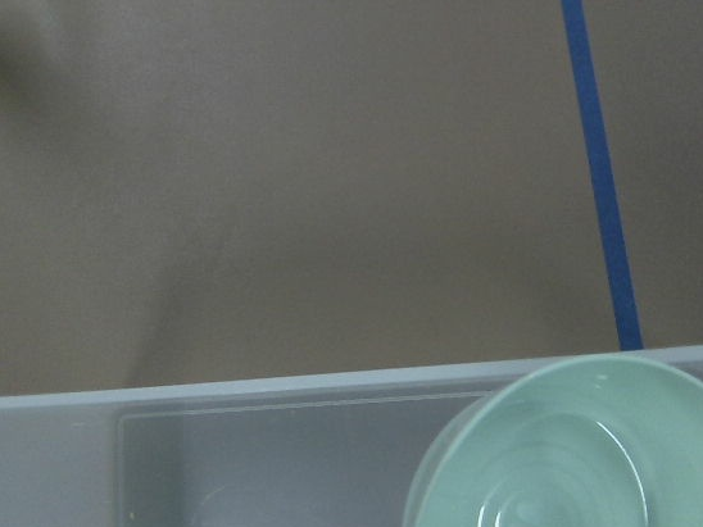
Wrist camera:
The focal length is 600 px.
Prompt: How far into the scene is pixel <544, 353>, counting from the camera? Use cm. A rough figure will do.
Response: Somewhere near 27 cm.

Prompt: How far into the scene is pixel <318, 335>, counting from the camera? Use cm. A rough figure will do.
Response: Somewhere near 30 cm.

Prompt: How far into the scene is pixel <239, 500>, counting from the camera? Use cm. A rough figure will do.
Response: Somewhere near 29 cm.

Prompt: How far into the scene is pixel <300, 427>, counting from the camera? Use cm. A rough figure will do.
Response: Somewhere near 29 cm.

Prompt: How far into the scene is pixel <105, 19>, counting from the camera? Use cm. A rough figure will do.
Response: Somewhere near 35 cm.

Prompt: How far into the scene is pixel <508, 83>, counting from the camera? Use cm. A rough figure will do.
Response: Somewhere near 29 cm.

